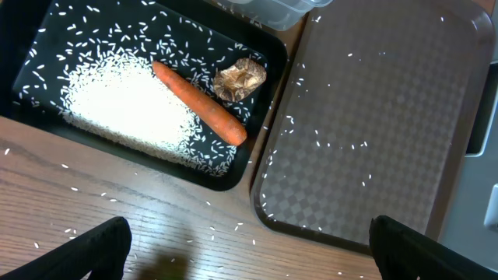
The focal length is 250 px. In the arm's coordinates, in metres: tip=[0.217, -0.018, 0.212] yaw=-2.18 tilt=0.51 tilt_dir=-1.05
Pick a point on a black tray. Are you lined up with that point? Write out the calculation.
Black tray: at (28, 15)
Going straight down, the gripper lands at: (207, 168)
Gap right in the picture: about -0.184 m
Gap up in the picture: about 0.159 m
Picture right, in the arm's axes = (cos(yaw), sin(yaw)) = (cos(-2.18), sin(-2.18)) = (-0.572, -0.820)
Picture up, in the arm's axes = (-sin(yaw), cos(yaw)) = (0.820, -0.572)
Move = gap right * picture right + gap up * picture up = -0.184 * (-0.572, -0.820) + 0.159 * (0.820, -0.572) = (0.236, 0.060) m
New position = tip + move = (0.217, -0.018) + (0.236, 0.060) = (0.453, 0.042) m
Length of the move = sqrt(0.236^2 + 0.060^2) = 0.244 m
Lined up (within 0.02 m)? 0.244 >= 0.02, so no
